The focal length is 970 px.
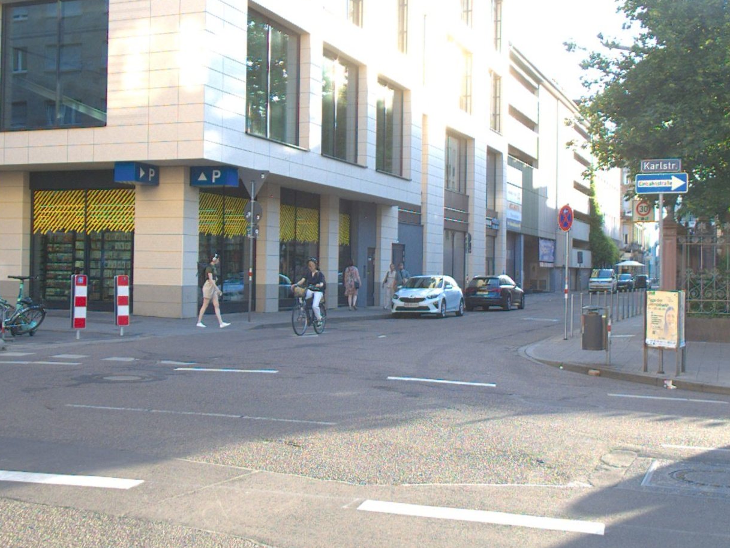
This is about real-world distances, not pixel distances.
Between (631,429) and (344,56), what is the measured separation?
2325 cm

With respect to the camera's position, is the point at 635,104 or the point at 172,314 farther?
the point at 172,314

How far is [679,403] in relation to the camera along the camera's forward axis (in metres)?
13.1

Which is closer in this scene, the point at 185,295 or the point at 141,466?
the point at 141,466

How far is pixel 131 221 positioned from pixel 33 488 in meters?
20.0

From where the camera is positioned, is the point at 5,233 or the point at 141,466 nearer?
the point at 141,466

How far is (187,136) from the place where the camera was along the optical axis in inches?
925

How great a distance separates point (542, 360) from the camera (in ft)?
63.5

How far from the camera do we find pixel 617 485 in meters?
7.29

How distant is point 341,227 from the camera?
35868mm

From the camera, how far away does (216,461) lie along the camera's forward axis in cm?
767

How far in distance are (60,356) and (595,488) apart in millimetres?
11622

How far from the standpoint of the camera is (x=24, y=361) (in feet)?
51.1

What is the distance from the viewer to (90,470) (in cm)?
735

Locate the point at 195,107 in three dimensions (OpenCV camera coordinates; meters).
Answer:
(-4.14, -3.87, 23.43)

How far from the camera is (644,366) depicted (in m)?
17.4

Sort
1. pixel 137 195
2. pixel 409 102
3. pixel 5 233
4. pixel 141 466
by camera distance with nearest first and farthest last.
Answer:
pixel 141 466 → pixel 137 195 → pixel 5 233 → pixel 409 102

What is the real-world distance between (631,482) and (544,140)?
6642cm

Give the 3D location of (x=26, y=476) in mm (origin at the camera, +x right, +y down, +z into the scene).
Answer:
(-2495, 1421, 7081)

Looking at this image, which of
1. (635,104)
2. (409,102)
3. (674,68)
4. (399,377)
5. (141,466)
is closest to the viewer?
(141,466)

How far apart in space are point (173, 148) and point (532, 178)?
47.1 metres

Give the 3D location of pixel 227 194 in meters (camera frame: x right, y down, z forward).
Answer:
(-3.99, -2.19, 27.80)

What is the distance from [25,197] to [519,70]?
141ft
